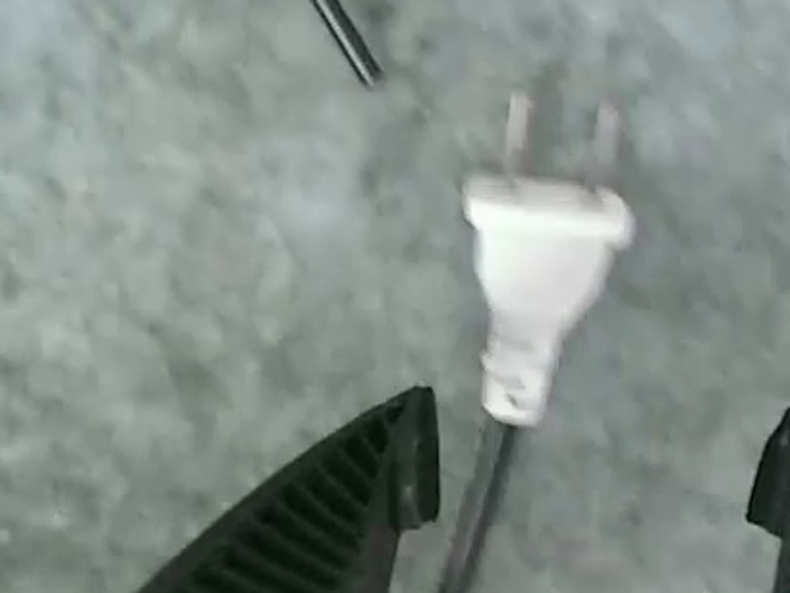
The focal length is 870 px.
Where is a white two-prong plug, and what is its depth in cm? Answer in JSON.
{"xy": [553, 234], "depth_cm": 13.5}
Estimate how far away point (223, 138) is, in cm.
13.6
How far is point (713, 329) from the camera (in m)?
0.157
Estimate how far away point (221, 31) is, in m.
0.131
